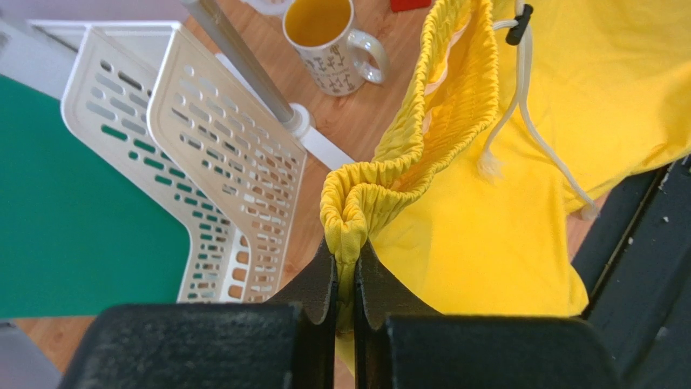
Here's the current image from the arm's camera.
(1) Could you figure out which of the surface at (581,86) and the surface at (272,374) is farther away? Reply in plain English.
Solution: The surface at (581,86), by depth.
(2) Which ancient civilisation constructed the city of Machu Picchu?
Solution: The Inca civilisation
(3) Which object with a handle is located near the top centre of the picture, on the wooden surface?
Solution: A patterned mug
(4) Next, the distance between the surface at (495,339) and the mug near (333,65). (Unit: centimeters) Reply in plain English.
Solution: Around 44 cm.
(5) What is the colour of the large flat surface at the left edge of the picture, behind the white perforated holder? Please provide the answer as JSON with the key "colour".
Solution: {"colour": "green"}
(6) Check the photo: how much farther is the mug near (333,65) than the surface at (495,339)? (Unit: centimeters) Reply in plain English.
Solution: It's 40 cm deeper.
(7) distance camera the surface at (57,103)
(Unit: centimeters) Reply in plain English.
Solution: Its depth is about 30 cm.
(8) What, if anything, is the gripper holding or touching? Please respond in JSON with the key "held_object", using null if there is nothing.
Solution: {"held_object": "gathered elastic edge of a yellow fabric item"}
